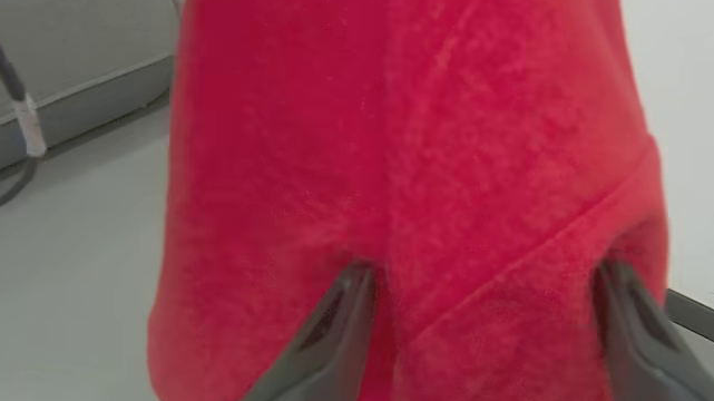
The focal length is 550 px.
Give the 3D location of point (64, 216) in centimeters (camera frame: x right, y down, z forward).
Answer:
(-38.7, 2.4, 81.1)

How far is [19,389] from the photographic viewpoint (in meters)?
0.65

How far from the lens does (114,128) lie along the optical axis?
1039mm

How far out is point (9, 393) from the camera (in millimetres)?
647

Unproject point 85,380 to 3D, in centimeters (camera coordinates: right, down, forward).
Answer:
(-30.5, 20.5, 66.2)

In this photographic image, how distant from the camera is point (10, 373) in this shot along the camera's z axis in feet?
2.19

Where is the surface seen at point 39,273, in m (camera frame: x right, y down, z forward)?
(-0.388, 0.093, 0.745)

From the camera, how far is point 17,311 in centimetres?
71.9

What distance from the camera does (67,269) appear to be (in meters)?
0.74

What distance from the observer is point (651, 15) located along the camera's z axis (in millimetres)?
464

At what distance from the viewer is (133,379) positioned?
66.5 centimetres

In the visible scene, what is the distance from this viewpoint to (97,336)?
69.4 cm
